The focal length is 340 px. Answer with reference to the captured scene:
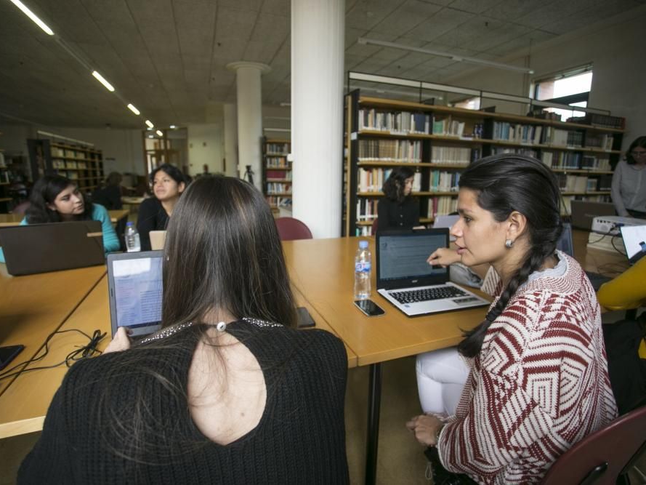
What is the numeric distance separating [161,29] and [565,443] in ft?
20.8

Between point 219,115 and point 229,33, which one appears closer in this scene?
point 229,33

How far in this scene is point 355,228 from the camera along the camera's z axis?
4.04m

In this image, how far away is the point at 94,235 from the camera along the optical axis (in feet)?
6.33

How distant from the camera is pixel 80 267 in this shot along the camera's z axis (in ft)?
6.40

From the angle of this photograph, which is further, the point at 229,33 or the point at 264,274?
the point at 229,33

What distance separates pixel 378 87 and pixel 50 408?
8.96 meters

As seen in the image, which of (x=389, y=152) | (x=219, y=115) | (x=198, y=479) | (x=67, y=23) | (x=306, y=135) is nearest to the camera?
(x=198, y=479)

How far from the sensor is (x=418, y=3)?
435 centimetres

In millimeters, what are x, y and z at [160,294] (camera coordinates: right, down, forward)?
(-536, 171, 1156)

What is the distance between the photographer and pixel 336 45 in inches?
126

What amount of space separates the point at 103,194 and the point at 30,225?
5.61 metres

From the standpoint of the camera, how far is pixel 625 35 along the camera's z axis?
4.71 metres

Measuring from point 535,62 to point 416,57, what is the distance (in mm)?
2045

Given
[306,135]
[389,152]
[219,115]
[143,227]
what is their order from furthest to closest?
[219,115] > [389,152] > [306,135] > [143,227]

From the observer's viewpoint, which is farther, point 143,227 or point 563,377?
point 143,227

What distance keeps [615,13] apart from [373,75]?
3948 millimetres

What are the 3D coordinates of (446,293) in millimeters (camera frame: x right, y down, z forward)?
(568, 233, 1549)

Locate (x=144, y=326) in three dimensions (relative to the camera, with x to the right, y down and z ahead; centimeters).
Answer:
(-60, 28, 117)

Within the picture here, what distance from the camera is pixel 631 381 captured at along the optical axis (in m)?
1.20

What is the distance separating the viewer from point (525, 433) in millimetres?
753

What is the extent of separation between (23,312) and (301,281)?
115 centimetres

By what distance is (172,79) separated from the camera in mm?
7747
